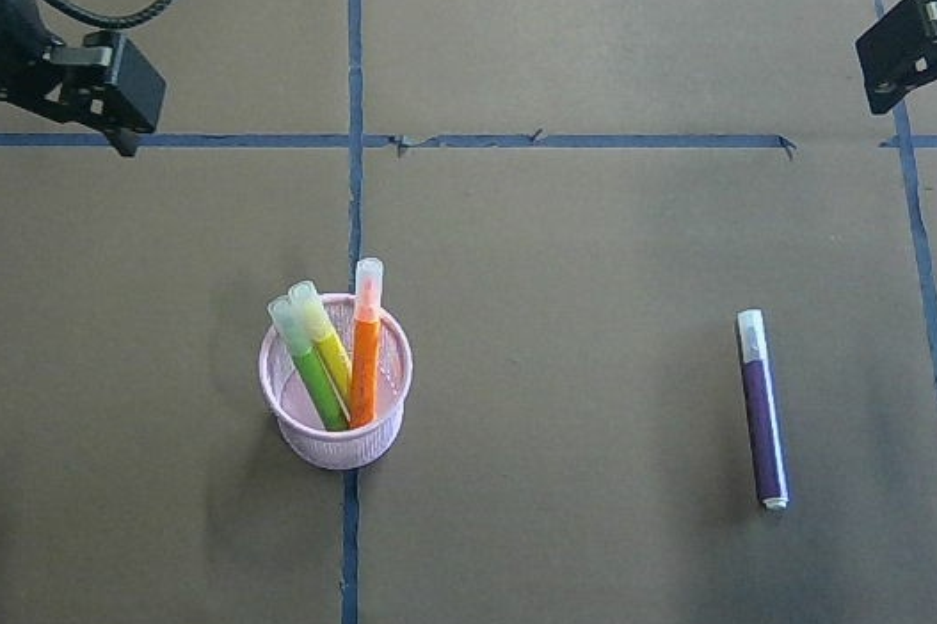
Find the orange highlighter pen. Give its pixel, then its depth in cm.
(365, 310), 73.8 cm
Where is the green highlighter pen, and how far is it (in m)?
(285, 317), 0.737 m
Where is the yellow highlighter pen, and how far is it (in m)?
(319, 320), 0.747 m
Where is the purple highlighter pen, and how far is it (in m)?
(754, 342), 0.837 m
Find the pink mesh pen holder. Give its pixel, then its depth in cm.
(393, 345), 75.7 cm
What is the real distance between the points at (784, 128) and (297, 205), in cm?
35.6
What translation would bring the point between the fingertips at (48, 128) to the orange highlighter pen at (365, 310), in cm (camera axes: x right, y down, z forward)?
16.9, 9.9, 6.9
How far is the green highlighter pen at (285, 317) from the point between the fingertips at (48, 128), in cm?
17.3
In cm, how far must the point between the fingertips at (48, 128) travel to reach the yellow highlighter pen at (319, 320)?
19.3
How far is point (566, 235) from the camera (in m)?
0.87
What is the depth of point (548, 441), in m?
0.82
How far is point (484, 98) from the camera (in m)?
0.91
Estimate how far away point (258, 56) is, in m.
0.92
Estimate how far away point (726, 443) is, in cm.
82.3
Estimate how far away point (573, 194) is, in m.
0.88
